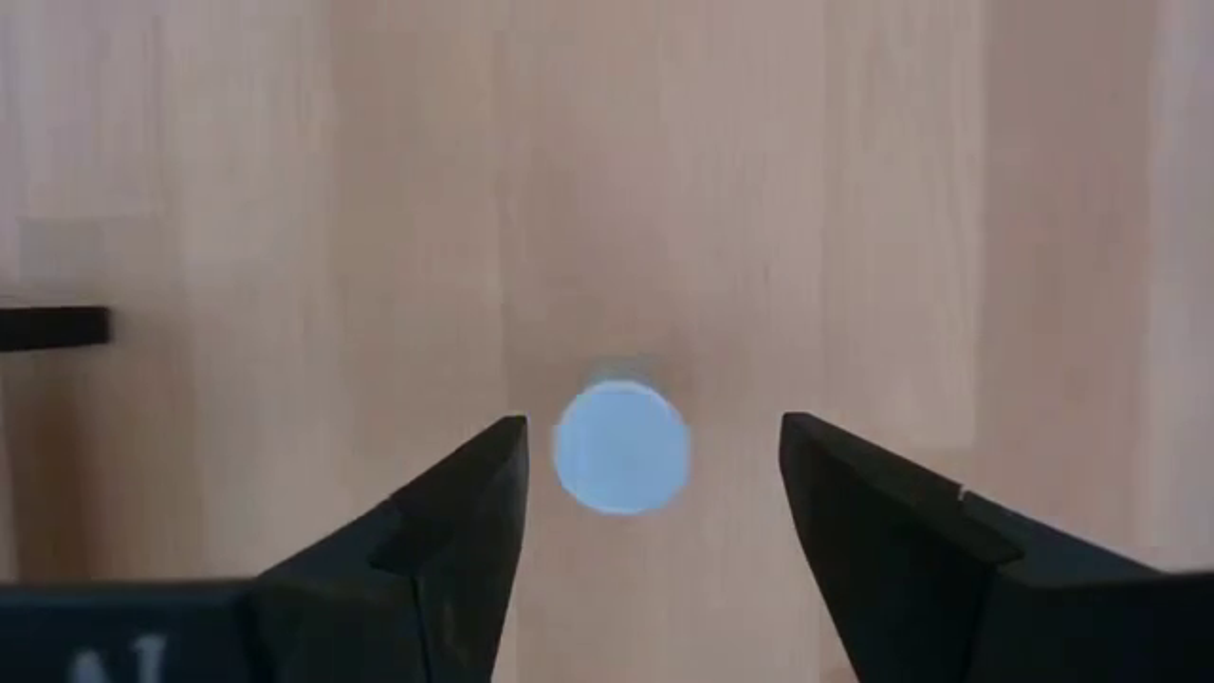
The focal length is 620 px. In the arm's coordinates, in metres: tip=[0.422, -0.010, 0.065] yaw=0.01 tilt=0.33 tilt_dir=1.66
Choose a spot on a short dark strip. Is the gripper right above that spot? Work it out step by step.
Short dark strip: pixel (54, 327)
Spot straight below the gripper: (662, 431)
Gap right in the image ≈ -0.162 m
Gap up in the image ≈ 0.019 m
Image right, in the arm's axes = (cos(yaw), sin(yaw)) = (cos(0.01), sin(0.01)) = (1.000, 0.010)
Image up, in the arm's axes = (-sin(yaw), cos(yaw)) = (-0.010, 1.000)
Move = gap right × image right + gap up × image up = -0.162 × (1.000, 0.010) + 0.019 × (-0.010, 1.000) = (-0.162, 0.017) m
Goal = tip + move = (0.422, -0.010) + (-0.162, 0.017) = (0.260, 0.007) m
Distance to move = √((-0.162)² + 0.017²) = 0.163 m
Lined up (within 0.02 m)? 0.163 ≥ 0.02, so no
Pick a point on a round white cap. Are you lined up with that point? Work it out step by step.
Round white cap: pixel (621, 450)
Spot straight below the gripper: (662, 431)
Gap right in the image ≈ -0.008 m
Gap up in the image ≈ -0.004 m
Image right, in the arm's axes = (cos(yaw), sin(yaw)) = (cos(0.01), sin(0.01)) = (1.000, 0.010)
Image up, in the arm's axes = (-sin(yaw), cos(yaw)) = (-0.010, 1.000)
Move = gap right × image right + gap up × image up = -0.008 × (1.000, 0.010) + (-0.004) × (-0.010, 1.000) = (-0.008, -0.004) m
Goal = tip + move = (0.422, -0.010) + (-0.008, -0.004) = (0.414, -0.014) m
Distance to move = √((-0.008)² + (-0.004)²) = 0.009 m
Lined up (within 0.02 m)? 0.009 < 0.02, so yes
